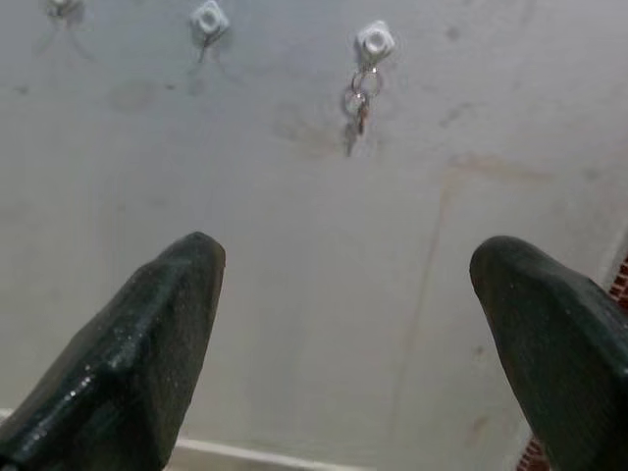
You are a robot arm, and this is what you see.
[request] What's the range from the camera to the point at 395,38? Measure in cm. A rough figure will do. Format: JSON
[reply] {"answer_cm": 55}
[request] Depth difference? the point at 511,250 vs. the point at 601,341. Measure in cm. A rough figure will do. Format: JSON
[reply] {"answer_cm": 3}
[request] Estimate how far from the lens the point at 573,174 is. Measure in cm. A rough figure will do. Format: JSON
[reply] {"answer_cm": 60}
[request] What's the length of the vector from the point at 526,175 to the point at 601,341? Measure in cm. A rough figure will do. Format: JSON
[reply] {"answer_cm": 63}
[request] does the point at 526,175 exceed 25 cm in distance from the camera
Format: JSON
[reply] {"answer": true}
